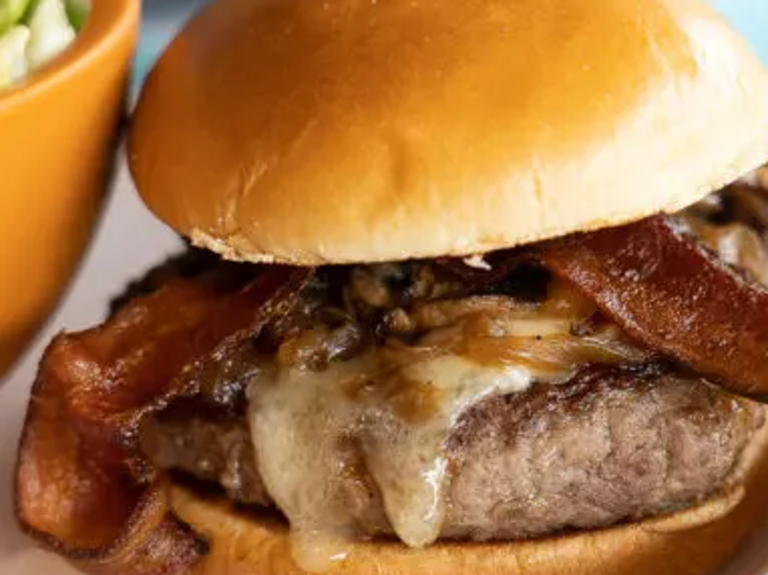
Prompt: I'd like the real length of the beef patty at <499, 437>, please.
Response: About 101 millimetres, I think.

